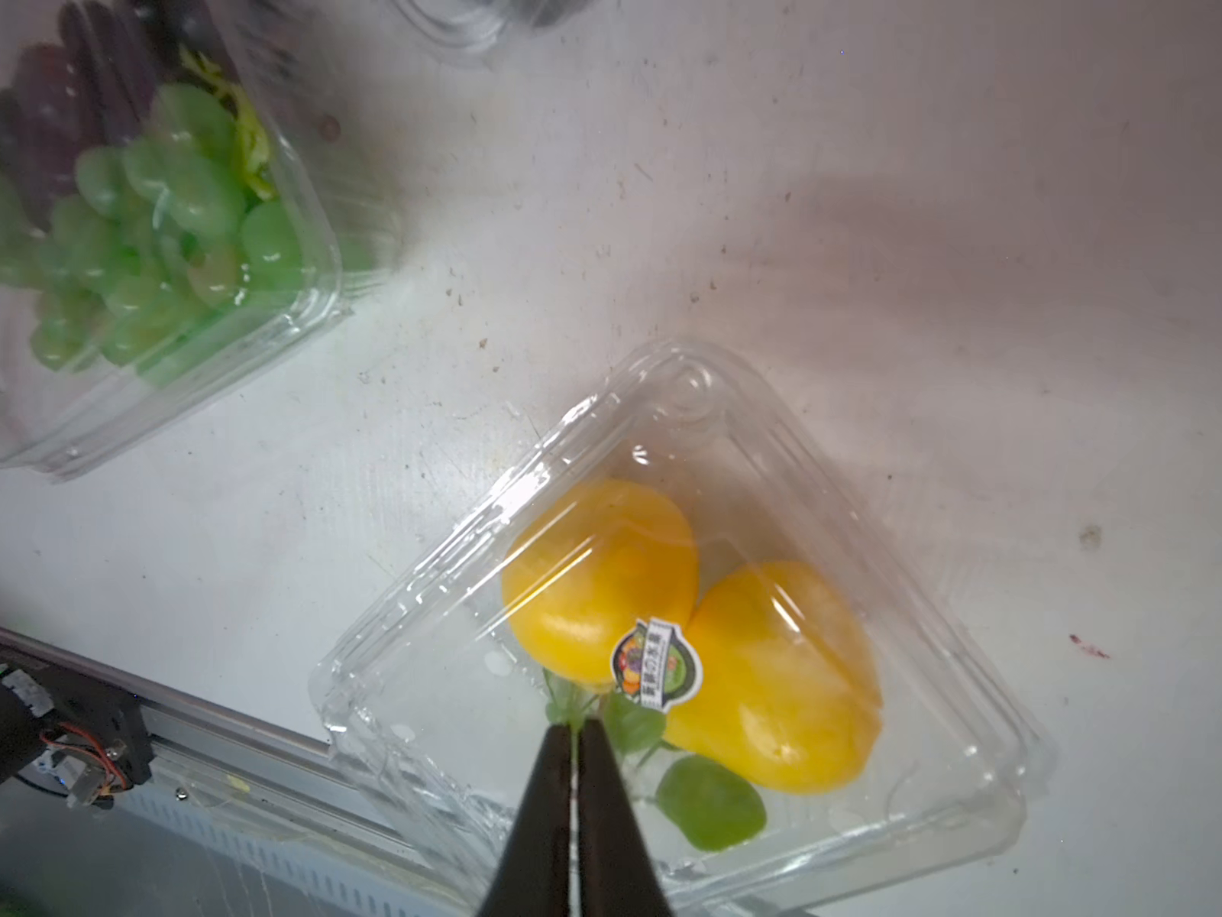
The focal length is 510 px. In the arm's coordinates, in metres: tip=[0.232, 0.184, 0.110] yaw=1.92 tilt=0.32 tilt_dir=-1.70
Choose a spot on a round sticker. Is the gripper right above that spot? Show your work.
Round sticker: pixel (655, 662)
Spot straight below the gripper: (633, 602)
Error right in the picture ~ 0.007 m
Error up in the picture ~ -0.013 m
Picture right, in the arm's axes = (cos(yaw), sin(yaw)) = (cos(1.92), sin(1.92)) = (-0.342, 0.940)
Picture up, in the arm's axes = (-sin(yaw), cos(yaw)) = (-0.940, -0.342)
Move = error right * picture right + error up * picture up = 0.007 * (-0.342, 0.940) + (-0.013) * (-0.940, -0.342) = (0.010, 0.011) m
Target = tip + move = (0.232, 0.184) + (0.010, 0.011) = (0.242, 0.195) m
Distance to move = sqrt(0.010**2 + 0.011**2) = 0.015 m
Lined up (within 0.02 m)? 0.015 < 0.02, so yes
